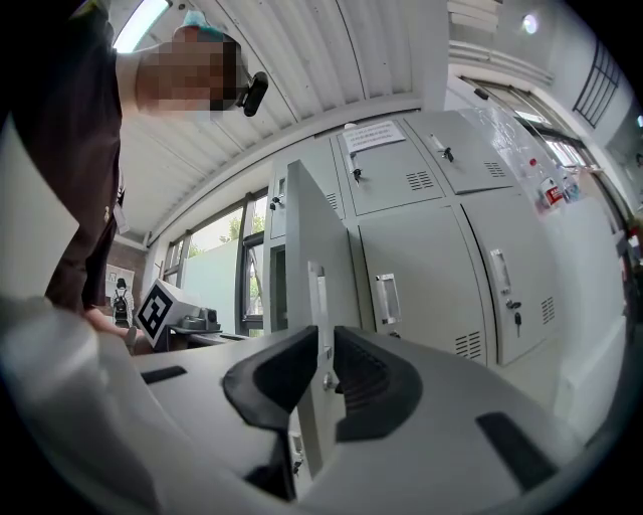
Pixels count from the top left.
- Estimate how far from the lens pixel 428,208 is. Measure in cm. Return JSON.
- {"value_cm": 34.1}
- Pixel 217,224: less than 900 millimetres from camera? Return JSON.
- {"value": false}
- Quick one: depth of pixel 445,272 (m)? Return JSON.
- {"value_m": 0.289}
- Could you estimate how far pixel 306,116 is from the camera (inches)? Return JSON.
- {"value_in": 49.0}
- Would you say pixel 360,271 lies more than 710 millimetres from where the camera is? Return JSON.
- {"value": false}
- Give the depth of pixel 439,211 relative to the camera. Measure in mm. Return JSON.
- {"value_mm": 327}
